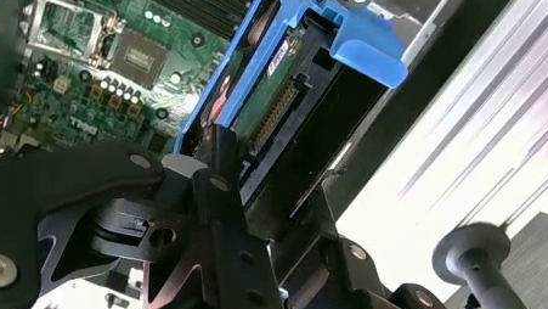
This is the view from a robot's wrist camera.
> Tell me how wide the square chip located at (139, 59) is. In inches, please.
~1.7 inches
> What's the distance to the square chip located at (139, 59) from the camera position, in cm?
~41.3 centimeters
